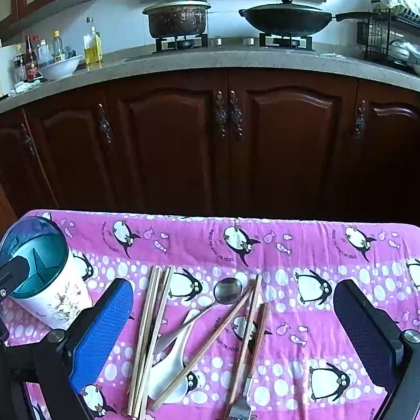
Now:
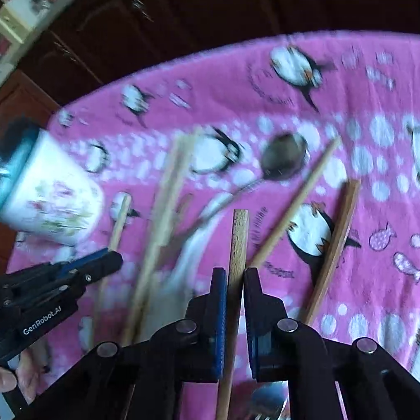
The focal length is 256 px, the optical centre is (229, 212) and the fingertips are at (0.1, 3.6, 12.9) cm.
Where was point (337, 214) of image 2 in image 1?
[258, 320]
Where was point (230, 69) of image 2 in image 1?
[198, 234]
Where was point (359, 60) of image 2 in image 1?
[273, 238]
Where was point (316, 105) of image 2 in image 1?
[246, 263]
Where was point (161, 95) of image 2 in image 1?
[146, 238]
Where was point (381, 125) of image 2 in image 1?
[281, 274]
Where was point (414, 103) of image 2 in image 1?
[301, 261]
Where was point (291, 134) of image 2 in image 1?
[233, 280]
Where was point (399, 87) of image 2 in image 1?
[293, 253]
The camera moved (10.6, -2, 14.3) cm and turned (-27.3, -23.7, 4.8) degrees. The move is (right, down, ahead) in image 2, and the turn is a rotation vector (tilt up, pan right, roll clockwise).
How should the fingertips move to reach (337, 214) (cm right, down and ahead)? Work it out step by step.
Match in image 1: (258, 320)
Lens distortion: too large to triangulate
Estimated depth ≈ 16.2 cm
Right of the camera ≈ 7.3 cm
Down from the camera ≈ 0.2 cm
Offset = (right, down, depth) - fingertips = (7.3, 0.2, 16.2) - (0.1, 3.6, 12.9) = (7.2, -3.4, 3.3) cm
Between the fingers? no
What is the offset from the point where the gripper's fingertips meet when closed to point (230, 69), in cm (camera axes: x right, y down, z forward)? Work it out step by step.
Match in image 1: (198, 234)
Lens distortion: large, but it mostly cancels out here
Corrected for the turn = (198, 234) rotated by (27.3, 23.7, -4.8) degrees = (307, 101)
Parallax in x = 307 - 230 = 77 px
Pixels from centre = 307 - 229 = 78 px
Depth = (focal length · move right - pixels from centre · move ahead) / parallax = (256 · 10.6 - 78 · 14.3) / 77 = (2713.6 - 1115.4) / 77 = 1598.2 / 77 = 20.8 cm
Right of the camera ≈ 0.1 cm
Down from the camera ≈ -13.0 cm
Offset = (right, down, depth) - fingertips = (0.1, -13.0, 20.8) - (0.1, 3.6, 12.9) = (0.0, -16.6, 7.9) cm
Between the fingers? no
